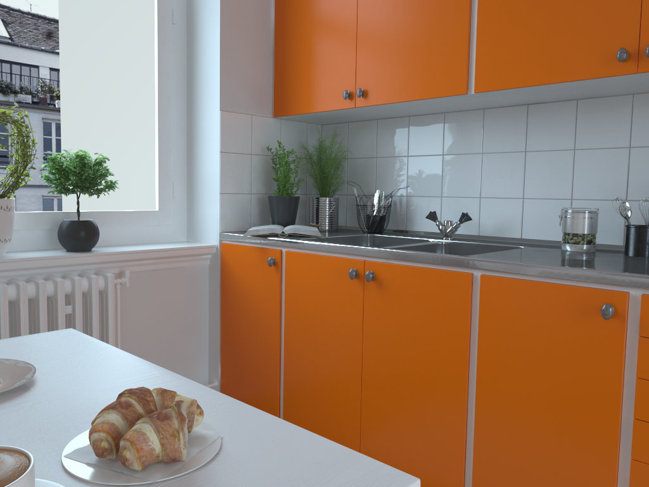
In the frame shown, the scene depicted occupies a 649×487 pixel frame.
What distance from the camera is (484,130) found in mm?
2358

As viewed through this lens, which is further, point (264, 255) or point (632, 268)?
point (264, 255)

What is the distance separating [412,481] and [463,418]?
1.28m

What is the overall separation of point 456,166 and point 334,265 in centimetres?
78

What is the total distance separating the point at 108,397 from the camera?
0.76 meters

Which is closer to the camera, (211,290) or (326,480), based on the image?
(326,480)

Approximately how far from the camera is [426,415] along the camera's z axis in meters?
1.83

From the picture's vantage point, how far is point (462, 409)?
5.70ft

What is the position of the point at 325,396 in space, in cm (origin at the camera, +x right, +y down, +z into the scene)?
(7, 61, 215)

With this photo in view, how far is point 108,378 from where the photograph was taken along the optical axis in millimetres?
838

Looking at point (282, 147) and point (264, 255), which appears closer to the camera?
point (264, 255)

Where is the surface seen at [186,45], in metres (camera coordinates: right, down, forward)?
(-0.58, -0.92, 2.69)

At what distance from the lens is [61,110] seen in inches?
89.9

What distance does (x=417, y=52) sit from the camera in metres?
2.15

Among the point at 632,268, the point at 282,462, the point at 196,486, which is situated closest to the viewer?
the point at 196,486

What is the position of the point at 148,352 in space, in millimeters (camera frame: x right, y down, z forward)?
(-694, 505, 2452)

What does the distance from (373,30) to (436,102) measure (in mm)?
402

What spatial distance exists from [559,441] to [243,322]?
1371 mm

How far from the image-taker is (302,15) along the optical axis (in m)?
2.57

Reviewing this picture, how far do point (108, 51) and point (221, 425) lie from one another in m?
2.14

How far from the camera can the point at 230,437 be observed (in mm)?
646

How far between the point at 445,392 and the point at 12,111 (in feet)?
5.86

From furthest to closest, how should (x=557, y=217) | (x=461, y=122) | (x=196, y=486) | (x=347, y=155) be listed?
(x=347, y=155), (x=461, y=122), (x=557, y=217), (x=196, y=486)
